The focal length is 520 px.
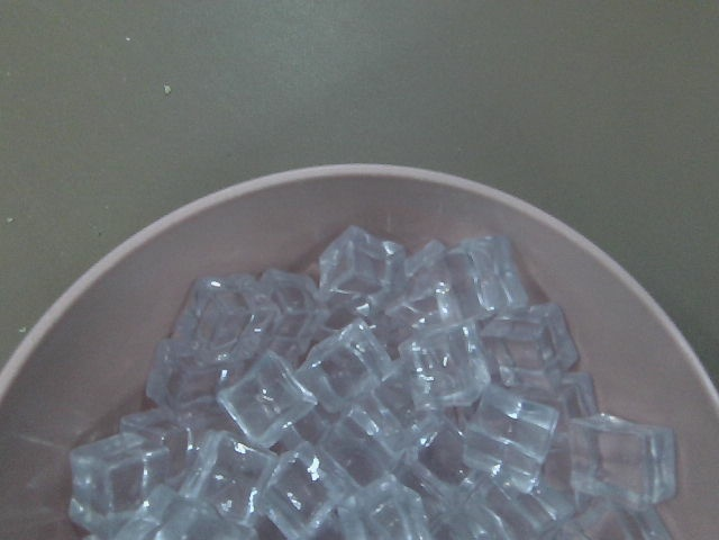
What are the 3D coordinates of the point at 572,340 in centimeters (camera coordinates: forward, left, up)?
(17.8, -7.2, -2.3)

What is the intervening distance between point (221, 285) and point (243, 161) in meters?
0.100

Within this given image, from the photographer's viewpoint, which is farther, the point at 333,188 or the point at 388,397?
the point at 388,397

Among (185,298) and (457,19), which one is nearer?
(185,298)

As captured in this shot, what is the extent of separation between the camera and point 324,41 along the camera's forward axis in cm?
27.4

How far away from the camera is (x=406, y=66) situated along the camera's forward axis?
27.7cm

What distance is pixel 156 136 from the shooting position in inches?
9.74

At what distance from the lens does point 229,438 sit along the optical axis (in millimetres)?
168

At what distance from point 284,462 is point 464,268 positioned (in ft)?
0.283

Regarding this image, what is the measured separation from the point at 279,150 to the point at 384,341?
122mm

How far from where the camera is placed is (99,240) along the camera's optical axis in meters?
0.230

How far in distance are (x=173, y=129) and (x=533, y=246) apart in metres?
0.178

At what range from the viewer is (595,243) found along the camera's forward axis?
0.263m

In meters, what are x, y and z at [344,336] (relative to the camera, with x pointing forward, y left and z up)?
(0.176, 0.005, -0.022)

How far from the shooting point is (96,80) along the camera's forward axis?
0.251 m

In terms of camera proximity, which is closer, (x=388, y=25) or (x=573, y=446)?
(x=573, y=446)

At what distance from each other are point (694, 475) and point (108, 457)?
0.170 metres

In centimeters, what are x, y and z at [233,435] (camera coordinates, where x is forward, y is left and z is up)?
(17.0, 4.1, -5.3)

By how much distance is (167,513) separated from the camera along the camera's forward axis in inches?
6.00

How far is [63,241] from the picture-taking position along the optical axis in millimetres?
228

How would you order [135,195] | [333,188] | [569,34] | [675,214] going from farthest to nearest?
[569,34], [675,214], [135,195], [333,188]

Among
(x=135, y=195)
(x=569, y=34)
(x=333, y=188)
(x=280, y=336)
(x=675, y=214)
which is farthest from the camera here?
(x=569, y=34)

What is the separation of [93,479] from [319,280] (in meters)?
0.090
